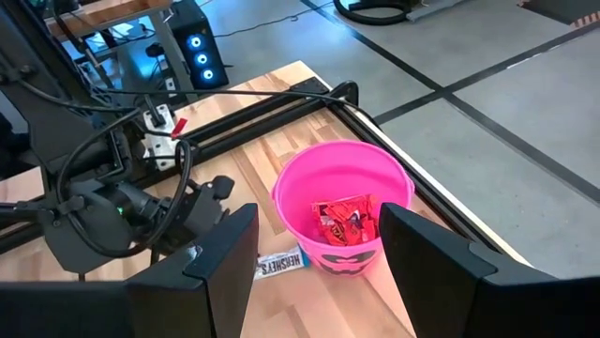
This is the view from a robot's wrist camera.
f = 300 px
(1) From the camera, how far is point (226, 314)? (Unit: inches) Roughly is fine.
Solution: Approx. 3in
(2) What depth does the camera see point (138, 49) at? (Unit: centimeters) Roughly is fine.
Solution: Approx. 230cm
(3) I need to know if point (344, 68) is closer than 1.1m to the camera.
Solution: No
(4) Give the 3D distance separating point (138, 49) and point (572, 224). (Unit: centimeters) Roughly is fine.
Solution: Approx. 280cm
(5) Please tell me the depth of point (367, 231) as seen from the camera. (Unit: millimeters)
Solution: Approx. 364mm
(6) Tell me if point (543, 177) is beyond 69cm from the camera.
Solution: Yes
